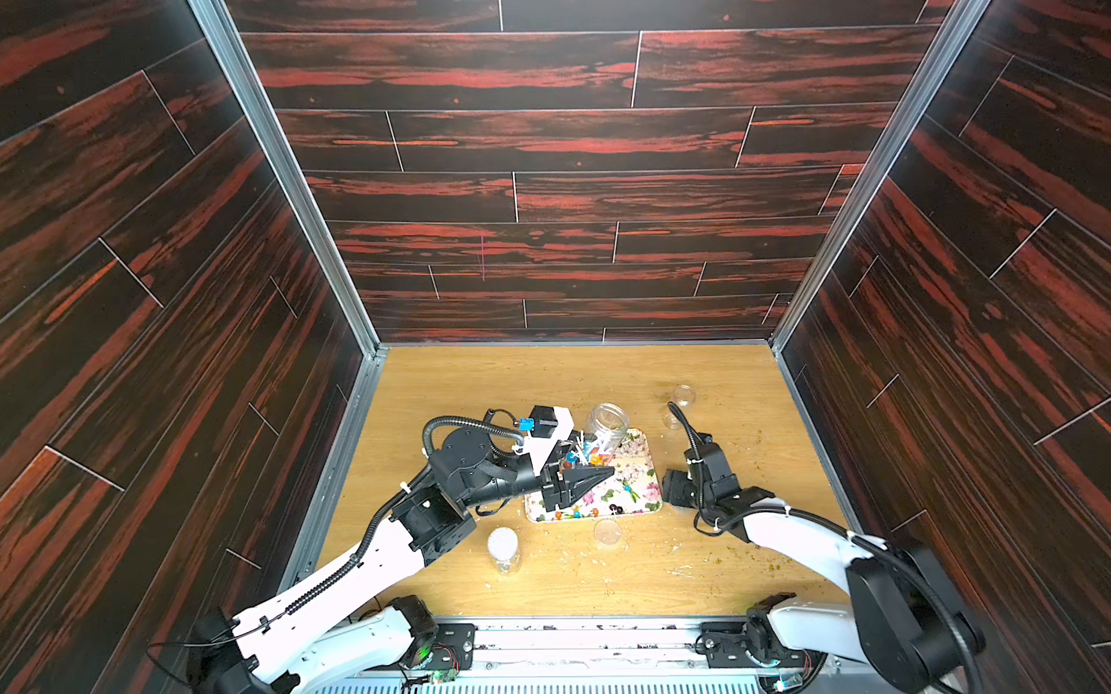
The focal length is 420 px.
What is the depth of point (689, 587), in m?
0.817
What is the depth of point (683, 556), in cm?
85.2
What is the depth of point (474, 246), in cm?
99.8
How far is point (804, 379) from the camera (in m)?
1.134
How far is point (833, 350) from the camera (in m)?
1.012
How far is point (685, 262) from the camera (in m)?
1.022
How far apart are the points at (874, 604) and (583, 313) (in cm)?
87.9
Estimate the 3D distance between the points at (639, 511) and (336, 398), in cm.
79.4
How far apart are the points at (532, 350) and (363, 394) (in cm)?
47.2
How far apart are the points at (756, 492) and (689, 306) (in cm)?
61.2
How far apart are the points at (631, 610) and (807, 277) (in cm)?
88.5
